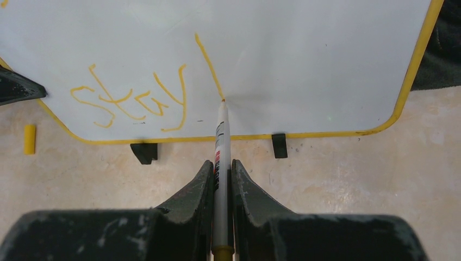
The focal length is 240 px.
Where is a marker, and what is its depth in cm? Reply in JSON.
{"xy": [223, 224], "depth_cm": 10.1}
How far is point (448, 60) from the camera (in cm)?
22.4
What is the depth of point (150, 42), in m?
0.188
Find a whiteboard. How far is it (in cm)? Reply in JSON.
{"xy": [309, 59], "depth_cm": 18.6}
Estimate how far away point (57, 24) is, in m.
0.183
